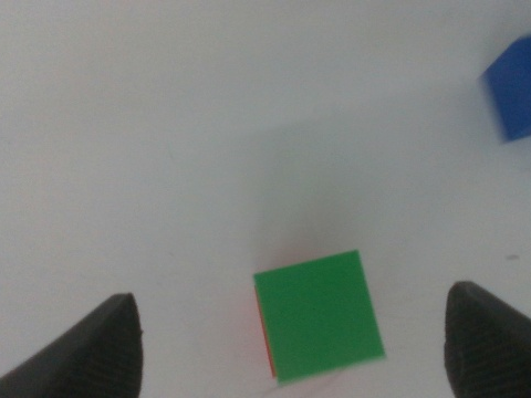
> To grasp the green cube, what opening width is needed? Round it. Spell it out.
Two inches
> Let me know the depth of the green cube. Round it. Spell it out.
Eight inches
